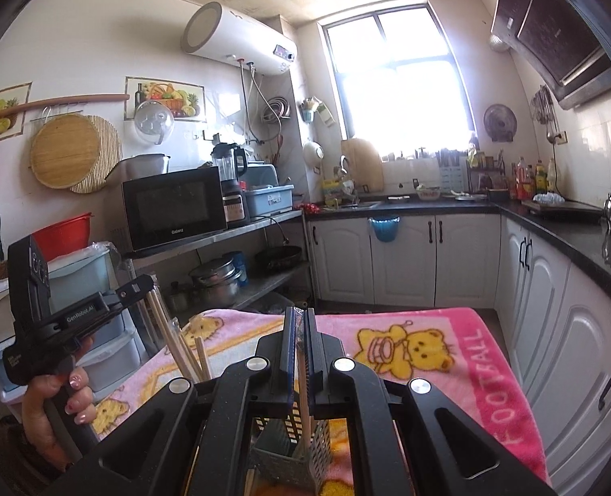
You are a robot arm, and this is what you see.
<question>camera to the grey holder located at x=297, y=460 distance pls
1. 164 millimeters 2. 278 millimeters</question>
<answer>1</answer>
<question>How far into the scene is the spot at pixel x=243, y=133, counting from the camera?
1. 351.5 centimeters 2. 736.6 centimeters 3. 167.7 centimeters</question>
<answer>3</answer>
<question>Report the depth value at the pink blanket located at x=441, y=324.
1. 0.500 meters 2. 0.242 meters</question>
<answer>1</answer>
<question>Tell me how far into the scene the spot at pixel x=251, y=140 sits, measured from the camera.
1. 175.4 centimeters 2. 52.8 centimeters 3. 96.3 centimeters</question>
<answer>1</answer>
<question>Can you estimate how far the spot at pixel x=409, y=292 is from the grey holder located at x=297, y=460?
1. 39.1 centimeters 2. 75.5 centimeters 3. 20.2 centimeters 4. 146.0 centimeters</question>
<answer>4</answer>
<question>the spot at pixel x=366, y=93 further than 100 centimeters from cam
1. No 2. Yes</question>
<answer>2</answer>
